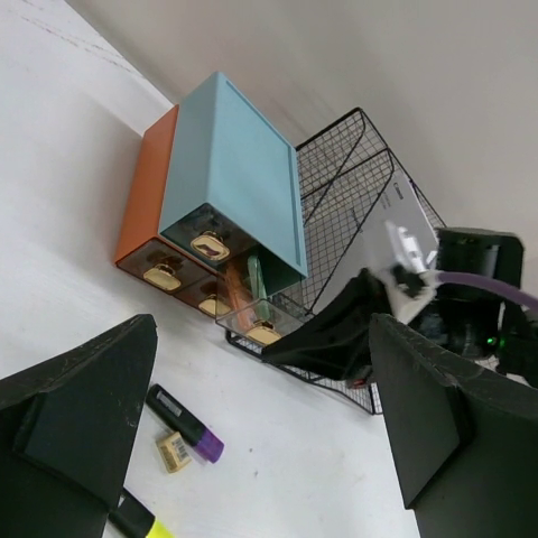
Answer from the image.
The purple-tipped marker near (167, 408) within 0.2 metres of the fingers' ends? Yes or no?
no
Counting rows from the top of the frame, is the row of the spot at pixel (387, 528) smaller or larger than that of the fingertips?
larger
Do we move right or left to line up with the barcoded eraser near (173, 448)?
left
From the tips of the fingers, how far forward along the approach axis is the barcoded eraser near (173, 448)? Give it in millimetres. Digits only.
55
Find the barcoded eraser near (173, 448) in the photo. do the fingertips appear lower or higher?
higher
